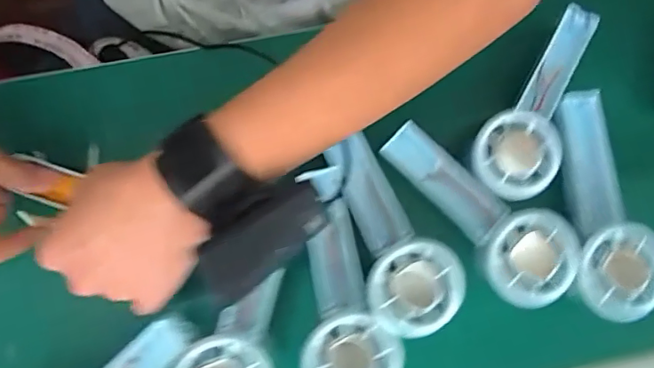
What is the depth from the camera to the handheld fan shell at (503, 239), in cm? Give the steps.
Edges: (409, 120), (559, 298)
True size parallel to the image plane ≈ 16.2 cm
Size in pixels = √((559 - 409)² + (298 - 120)²) = 233 px
Focal length ≈ 520 px
Depth = focal length · true size / size in pixels = 520 · 16.2 / 233 = 36.2 cm
